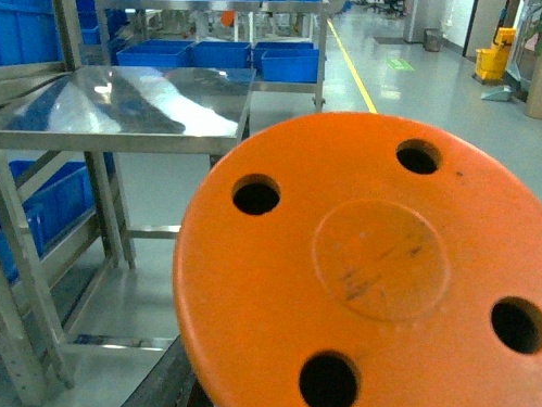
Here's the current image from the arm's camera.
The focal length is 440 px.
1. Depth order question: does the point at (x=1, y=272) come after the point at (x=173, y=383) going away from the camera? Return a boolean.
True
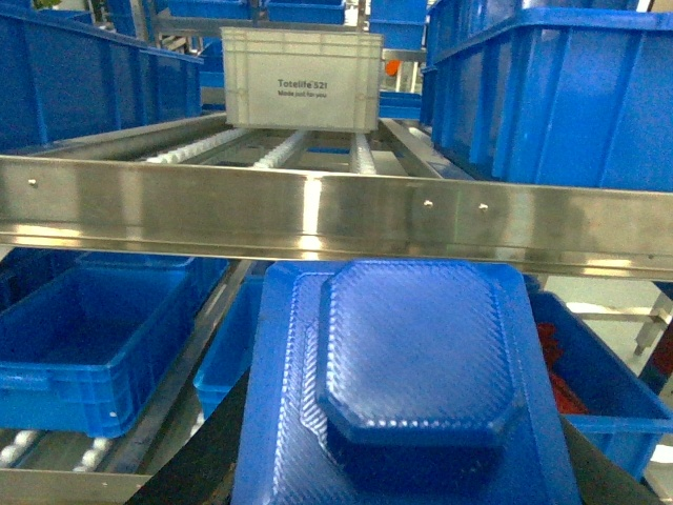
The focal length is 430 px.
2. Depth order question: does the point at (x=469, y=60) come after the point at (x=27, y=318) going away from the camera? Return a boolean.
False
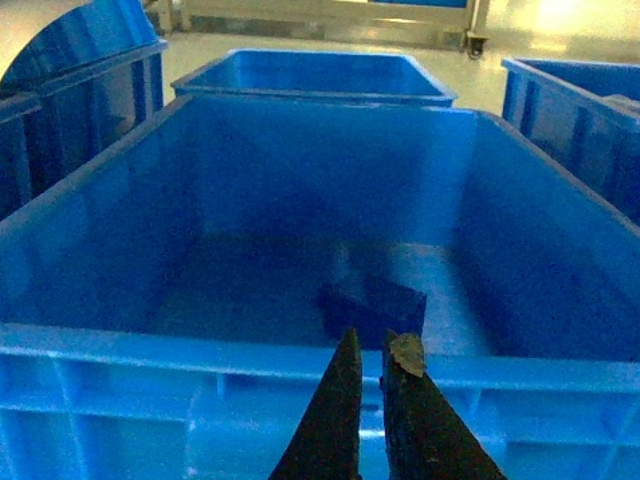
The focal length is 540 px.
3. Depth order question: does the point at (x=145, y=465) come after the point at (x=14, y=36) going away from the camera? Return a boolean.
False
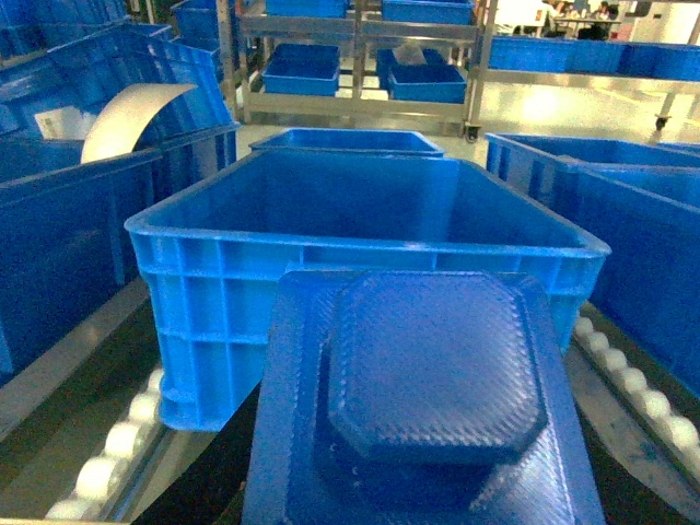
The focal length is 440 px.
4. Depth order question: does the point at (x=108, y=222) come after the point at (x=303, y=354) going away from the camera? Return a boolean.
True
